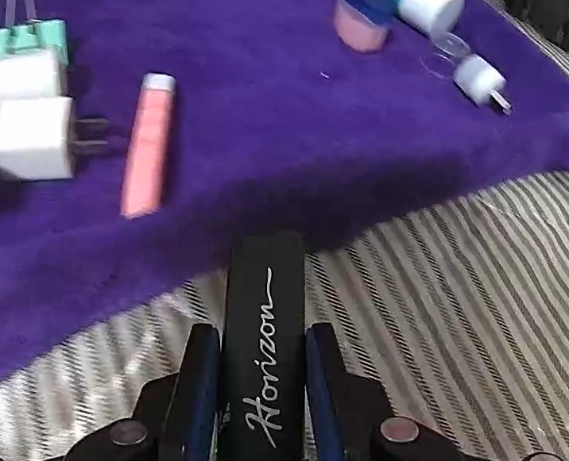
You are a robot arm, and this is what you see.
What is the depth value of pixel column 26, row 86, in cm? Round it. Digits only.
18

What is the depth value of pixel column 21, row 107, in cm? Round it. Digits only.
16

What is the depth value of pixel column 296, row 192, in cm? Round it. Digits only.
16

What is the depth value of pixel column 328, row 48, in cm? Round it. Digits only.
26

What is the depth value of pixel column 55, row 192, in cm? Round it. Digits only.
18

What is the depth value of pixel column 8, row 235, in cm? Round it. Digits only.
16

